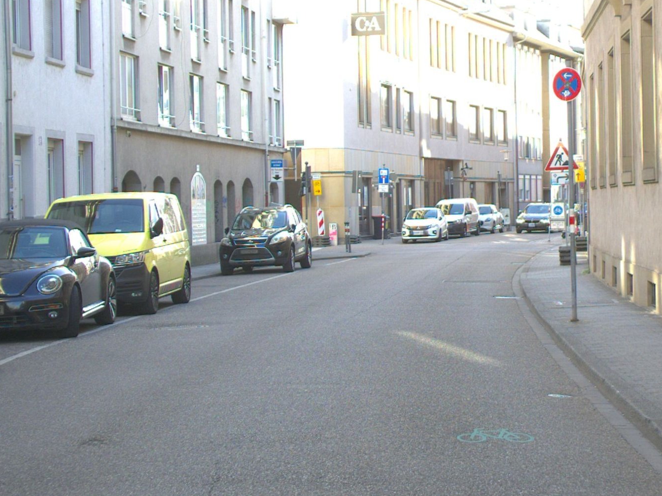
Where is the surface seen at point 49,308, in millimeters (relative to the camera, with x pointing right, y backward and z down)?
(-3374, -20461, 725)

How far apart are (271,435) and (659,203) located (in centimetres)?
1300

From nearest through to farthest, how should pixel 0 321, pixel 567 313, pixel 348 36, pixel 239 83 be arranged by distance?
pixel 0 321 → pixel 567 313 → pixel 239 83 → pixel 348 36

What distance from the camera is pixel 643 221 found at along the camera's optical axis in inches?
997

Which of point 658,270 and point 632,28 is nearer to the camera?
point 658,270

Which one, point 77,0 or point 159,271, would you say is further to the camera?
point 77,0

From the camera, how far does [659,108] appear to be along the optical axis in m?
22.9

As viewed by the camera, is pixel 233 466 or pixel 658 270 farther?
pixel 658 270

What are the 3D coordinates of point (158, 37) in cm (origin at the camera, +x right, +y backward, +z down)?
(-416, -4115, -508)

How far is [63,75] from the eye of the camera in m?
33.3

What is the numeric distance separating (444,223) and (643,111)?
4659 centimetres

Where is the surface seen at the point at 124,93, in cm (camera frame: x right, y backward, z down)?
(-459, -3778, -341)

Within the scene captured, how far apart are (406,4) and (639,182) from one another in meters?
55.2

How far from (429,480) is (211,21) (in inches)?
1508

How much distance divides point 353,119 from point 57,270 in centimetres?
5058

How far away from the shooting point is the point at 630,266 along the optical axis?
2831 centimetres

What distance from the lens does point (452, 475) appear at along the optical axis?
9.56 meters

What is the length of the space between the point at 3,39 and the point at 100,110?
6.51 meters

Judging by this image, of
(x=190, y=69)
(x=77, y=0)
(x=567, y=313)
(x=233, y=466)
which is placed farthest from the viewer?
(x=190, y=69)

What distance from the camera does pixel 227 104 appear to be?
4853 cm

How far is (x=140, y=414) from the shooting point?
12.6 m

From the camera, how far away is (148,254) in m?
25.5

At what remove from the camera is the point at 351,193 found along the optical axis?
71.0m
